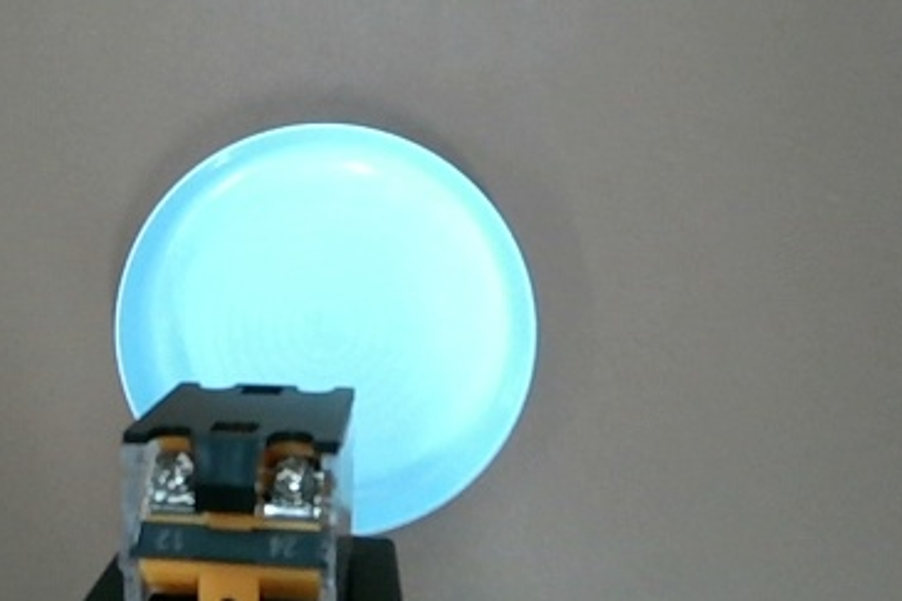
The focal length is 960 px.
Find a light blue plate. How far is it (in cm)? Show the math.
Position in the image: (322, 253)
Endpoints: (153, 213), (519, 409)
Span in the image = √((519 - 153)² + (409 - 213)²) = 415 px
True span ≈ 18.4 cm
Distance from the camera = focal length × true span / span in the image = 960 × 18.4 / 415 = 42.6 cm
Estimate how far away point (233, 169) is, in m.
0.42
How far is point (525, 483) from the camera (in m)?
0.45
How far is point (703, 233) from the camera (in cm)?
43.4
